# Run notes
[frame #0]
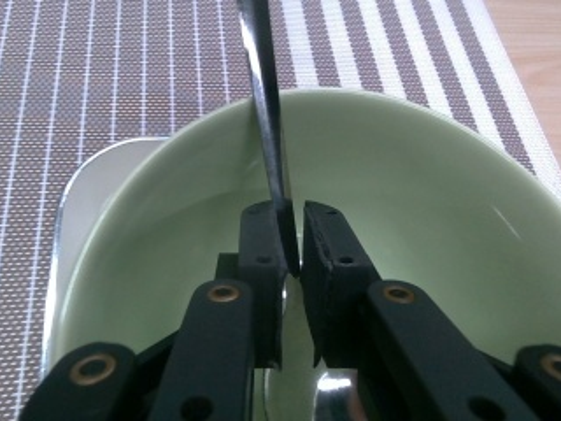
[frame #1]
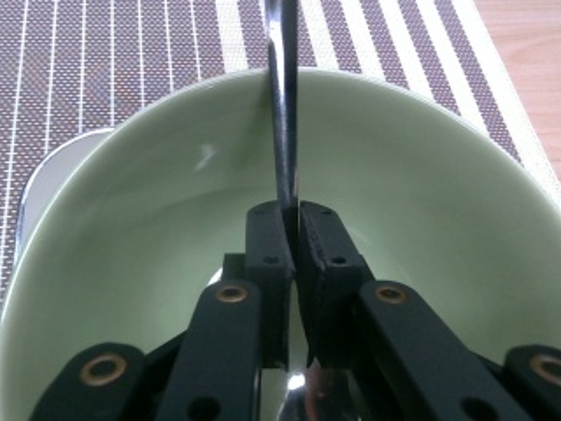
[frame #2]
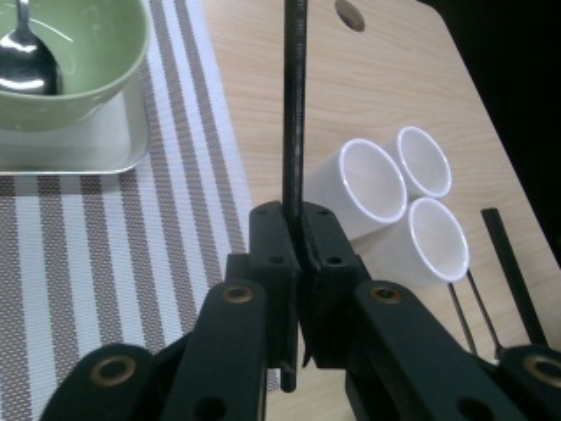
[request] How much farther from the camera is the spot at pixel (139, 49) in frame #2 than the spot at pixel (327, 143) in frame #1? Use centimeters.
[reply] 9.7 centimetres
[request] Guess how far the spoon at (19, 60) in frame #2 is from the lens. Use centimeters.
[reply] around 19.1 centimetres
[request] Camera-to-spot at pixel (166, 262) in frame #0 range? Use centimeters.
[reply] around 10.0 centimetres
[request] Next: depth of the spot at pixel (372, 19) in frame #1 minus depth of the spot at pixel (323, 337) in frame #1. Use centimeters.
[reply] around 12.3 centimetres
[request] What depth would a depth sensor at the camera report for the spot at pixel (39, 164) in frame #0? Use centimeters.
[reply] around 14.7 centimetres
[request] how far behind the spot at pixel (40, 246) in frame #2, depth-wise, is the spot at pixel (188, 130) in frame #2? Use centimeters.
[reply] around 8.1 centimetres
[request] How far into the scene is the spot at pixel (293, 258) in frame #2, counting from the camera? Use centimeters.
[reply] around 8.5 centimetres
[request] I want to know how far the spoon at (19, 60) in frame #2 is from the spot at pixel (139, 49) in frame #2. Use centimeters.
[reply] around 6.4 centimetres
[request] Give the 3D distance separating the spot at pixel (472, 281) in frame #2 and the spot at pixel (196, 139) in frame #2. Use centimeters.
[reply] around 32.1 centimetres
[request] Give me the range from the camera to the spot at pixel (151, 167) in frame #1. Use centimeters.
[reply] around 8.9 centimetres
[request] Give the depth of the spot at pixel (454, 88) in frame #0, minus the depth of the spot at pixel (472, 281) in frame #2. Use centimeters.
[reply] -20.6 centimetres
